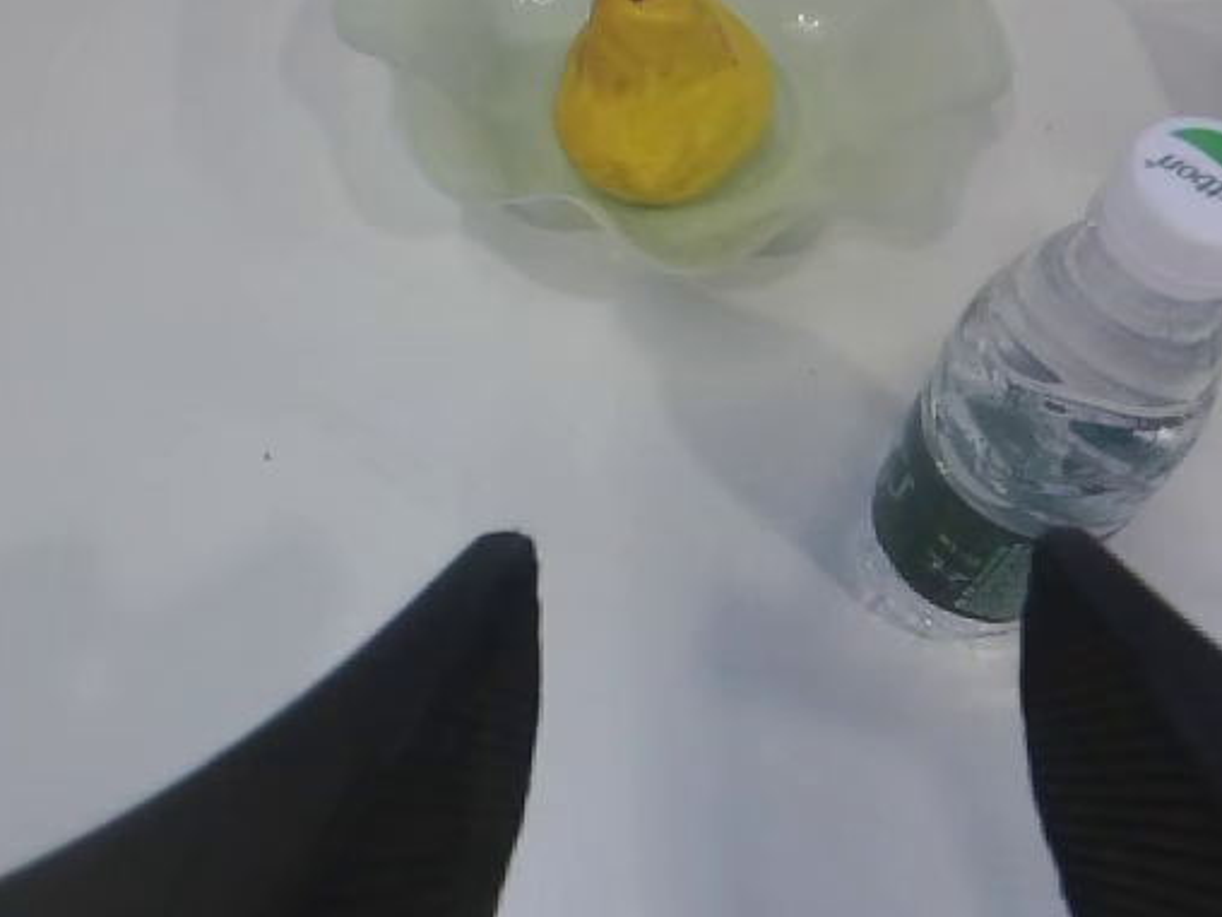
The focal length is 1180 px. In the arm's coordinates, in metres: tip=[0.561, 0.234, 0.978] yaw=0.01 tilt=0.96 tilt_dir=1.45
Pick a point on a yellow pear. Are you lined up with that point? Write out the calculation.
Yellow pear: pixel (662, 90)
Spot straight below the gripper: (621, 908)
Gap right in the image ≈ -0.008 m (as if seen from straight overhead; perspective puts the point's pixel right of the landing spot)
Gap up in the image ≈ 0.215 m
Image right, in the arm's axes = (cos(yaw), sin(yaw)) = (cos(0.01), sin(0.01)) = (1.000, 0.010)
Image up, in the arm's axes = (-sin(yaw), cos(yaw)) = (-0.010, 1.000)
Move = gap right · image right + gap up · image up = -0.008 · (1.000, 0.010) + 0.215 · (-0.010, 1.000) = (-0.010, 0.215) m
Goal = tip + move = (0.561, 0.234) + (-0.010, 0.215) = (0.551, 0.449) m
Distance to move = √((-0.010)² + 0.215²) = 0.215 m
Lined up (within 0.02 m)? 0.215 ≥ 0.02, so no
